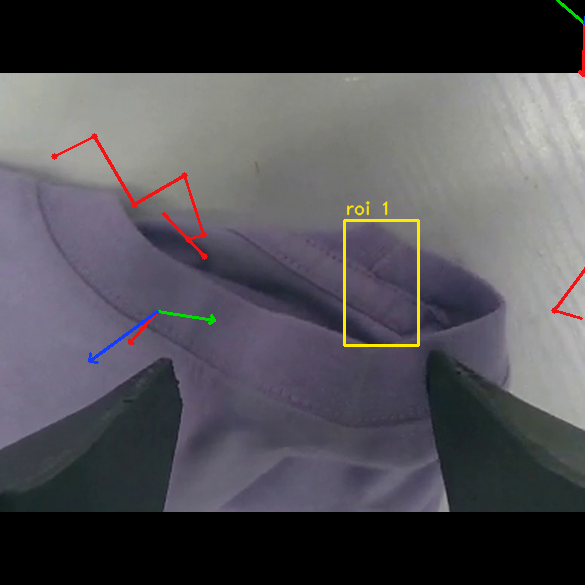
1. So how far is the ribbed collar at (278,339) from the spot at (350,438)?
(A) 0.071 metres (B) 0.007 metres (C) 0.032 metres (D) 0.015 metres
C
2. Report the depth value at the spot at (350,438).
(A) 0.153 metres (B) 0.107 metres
A
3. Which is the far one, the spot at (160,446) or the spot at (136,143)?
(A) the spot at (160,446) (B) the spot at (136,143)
B
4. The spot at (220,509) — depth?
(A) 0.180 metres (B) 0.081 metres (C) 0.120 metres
A
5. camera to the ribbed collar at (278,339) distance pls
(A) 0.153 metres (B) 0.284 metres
A
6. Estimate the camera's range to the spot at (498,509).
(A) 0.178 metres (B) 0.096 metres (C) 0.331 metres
B
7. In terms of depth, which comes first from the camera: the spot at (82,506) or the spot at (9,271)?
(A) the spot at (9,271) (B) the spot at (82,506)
B
